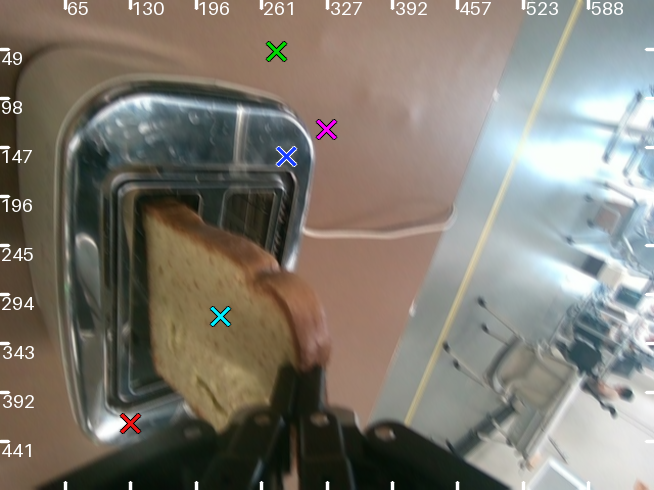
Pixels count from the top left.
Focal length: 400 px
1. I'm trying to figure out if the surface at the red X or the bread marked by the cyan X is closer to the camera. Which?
The bread marked by the cyan X
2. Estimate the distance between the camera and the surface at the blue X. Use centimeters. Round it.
26 cm
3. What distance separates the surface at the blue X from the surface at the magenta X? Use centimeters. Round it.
26 cm
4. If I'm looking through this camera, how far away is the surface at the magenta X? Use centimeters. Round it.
50 cm
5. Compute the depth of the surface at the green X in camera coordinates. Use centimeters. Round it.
41 cm
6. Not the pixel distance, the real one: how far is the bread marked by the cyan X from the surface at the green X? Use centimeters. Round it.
33 cm
